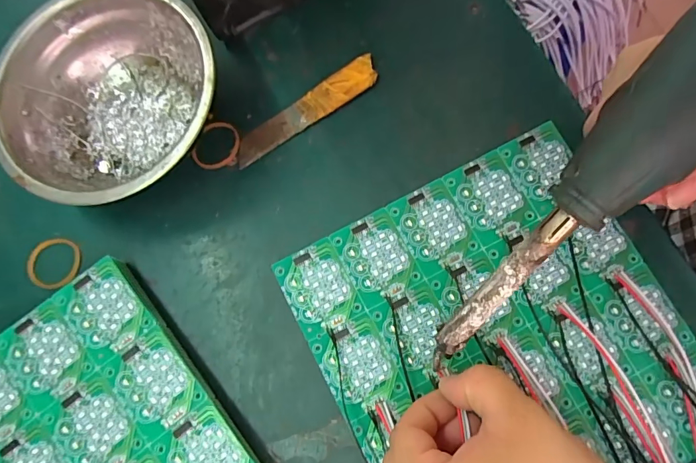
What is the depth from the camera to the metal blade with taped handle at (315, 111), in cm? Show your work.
Opposite edges: (237, 159), (373, 66)
Real size parallel to the image plane ≈ 10.2 cm
Apparent size = √((373 − 237)² + (159 − 66)²) = 165 px
Focal length ≈ 410 px
Depth = focal length × real size ÷ apparent size = 410 × 10.2 ÷ 165 = 25.3 cm
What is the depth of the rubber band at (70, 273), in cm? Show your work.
Opposite edges: (26, 264), (82, 264)
Real size parallel to the image plane ≈ 3.3 cm
Apparent size = 82 − 26 = 56 px
Depth = focal length × real size ÷ apparent size = 410 × 3.3 ÷ 56 = 24.2 cm
